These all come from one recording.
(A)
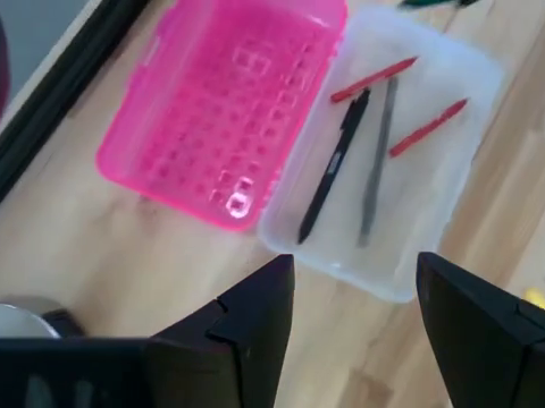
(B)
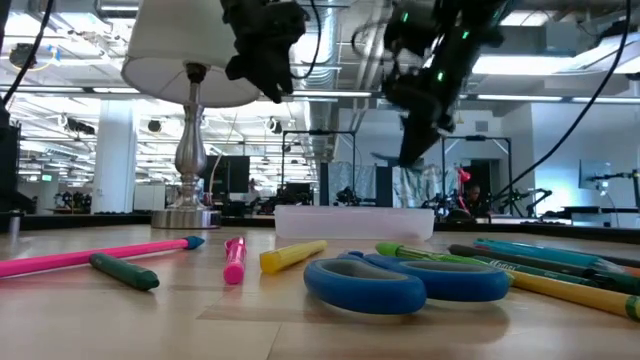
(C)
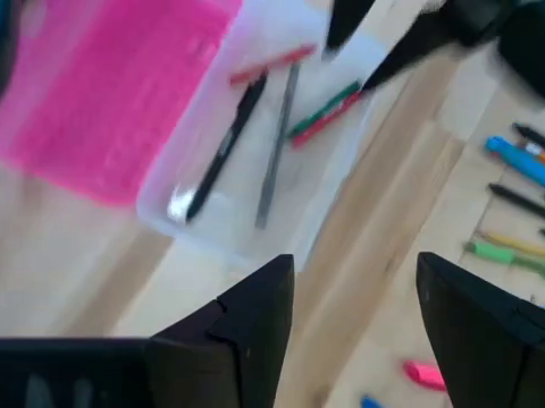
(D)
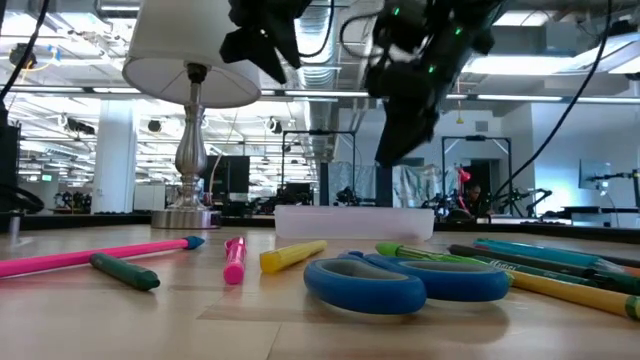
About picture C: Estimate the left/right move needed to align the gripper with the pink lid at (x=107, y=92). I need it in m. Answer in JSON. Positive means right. {"right_m": -0.195}
